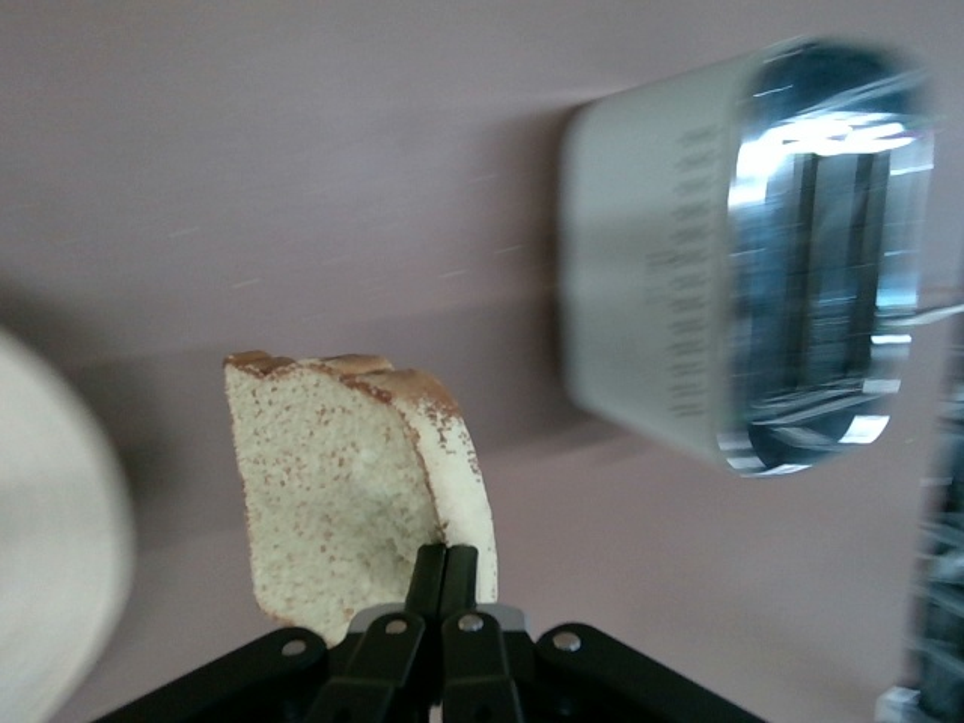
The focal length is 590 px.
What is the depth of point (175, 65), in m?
0.319
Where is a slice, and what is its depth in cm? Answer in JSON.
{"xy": [350, 488], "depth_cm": 17.5}
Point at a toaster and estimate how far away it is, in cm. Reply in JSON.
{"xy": [753, 256], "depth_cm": 30.4}
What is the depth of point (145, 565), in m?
0.367
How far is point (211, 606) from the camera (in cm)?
39.1
